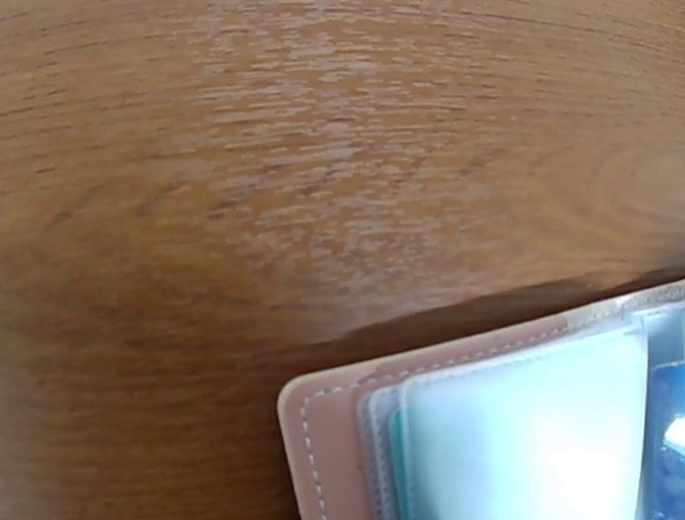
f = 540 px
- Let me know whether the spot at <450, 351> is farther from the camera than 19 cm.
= No.
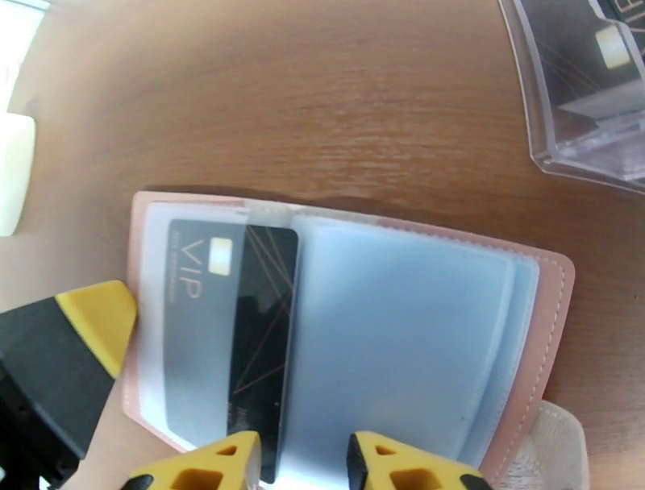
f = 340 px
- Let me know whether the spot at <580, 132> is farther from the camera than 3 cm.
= Yes.
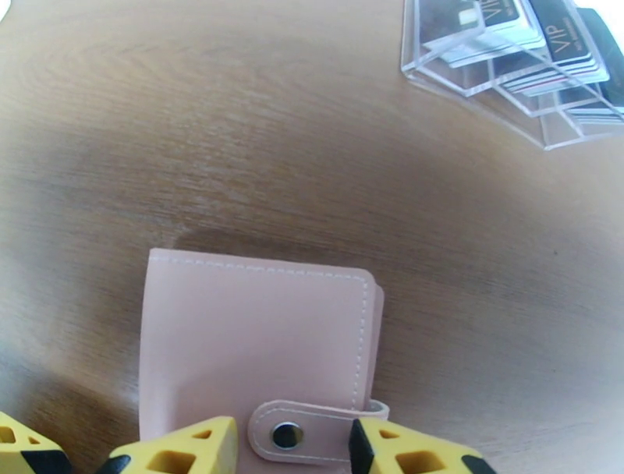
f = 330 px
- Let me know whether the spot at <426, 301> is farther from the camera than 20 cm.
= No.
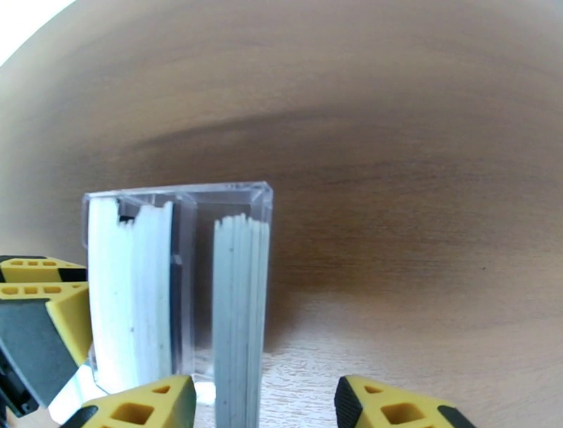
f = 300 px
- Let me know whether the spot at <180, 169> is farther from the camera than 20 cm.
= No.
